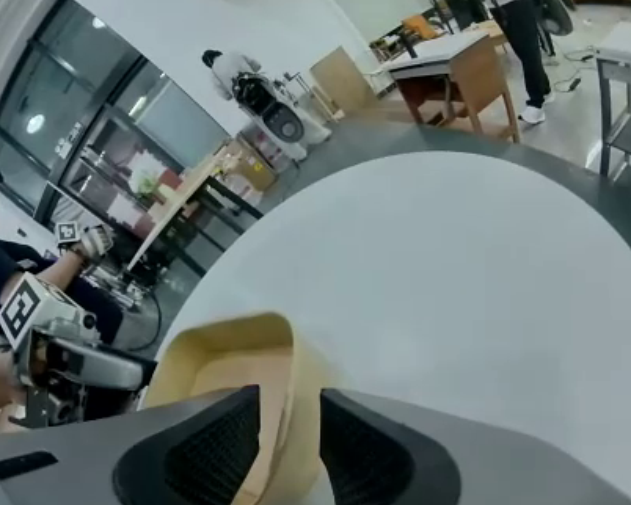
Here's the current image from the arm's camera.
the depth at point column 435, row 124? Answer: From where the picture was taken, point column 435, row 124 is about 1.74m away.
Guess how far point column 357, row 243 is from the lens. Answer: The distance between the lens and point column 357, row 243 is 0.22m.
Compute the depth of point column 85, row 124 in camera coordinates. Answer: Point column 85, row 124 lies at roughly 2.48m from the camera.
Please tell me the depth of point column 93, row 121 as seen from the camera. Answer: The distance from the camera to point column 93, row 121 is 2.53m.
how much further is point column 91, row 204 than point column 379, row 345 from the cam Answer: Along the depth axis, point column 91, row 204 lies beyond point column 379, row 345 by 2.91m.
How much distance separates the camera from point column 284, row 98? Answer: Point column 284, row 98 appears at a camera distance of 2.33m.
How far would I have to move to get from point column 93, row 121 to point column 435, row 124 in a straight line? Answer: The straight-line distance between point column 93, row 121 and point column 435, row 124 is 4.48m.
